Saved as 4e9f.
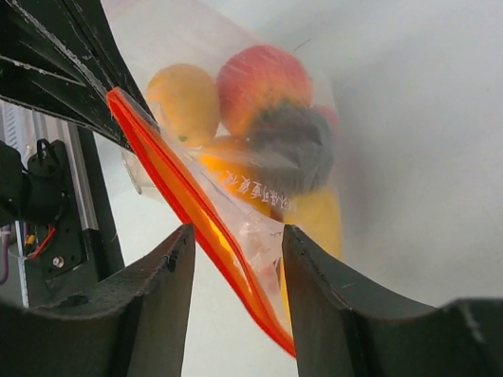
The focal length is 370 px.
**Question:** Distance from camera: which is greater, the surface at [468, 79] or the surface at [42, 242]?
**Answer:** surface at [42, 242]

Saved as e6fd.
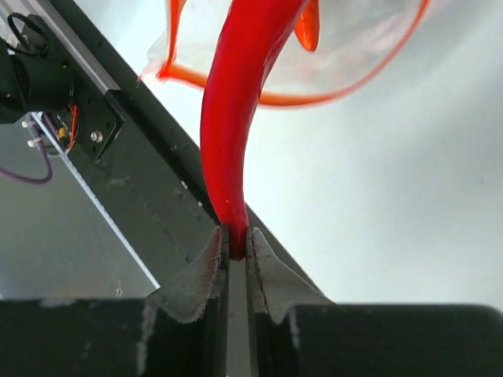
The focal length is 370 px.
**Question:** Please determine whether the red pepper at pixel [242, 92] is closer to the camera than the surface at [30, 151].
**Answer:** yes

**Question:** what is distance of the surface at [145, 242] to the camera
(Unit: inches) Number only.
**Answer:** 17.4

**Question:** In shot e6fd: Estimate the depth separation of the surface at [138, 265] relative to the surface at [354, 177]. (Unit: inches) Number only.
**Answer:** 5.5

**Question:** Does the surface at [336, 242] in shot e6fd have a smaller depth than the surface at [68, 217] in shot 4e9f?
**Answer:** yes

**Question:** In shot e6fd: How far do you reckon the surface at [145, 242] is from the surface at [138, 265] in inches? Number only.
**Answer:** 1.5

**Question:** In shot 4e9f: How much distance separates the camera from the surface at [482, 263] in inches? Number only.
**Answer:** 12.6

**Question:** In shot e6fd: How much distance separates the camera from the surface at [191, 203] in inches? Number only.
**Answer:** 15.8

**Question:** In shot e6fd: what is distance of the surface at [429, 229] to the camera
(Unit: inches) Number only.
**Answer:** 11.8

